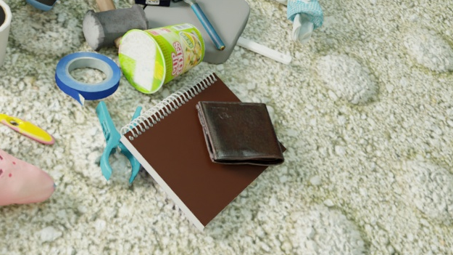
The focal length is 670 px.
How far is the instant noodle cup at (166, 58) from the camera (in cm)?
101.5
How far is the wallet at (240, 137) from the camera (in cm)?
96.0
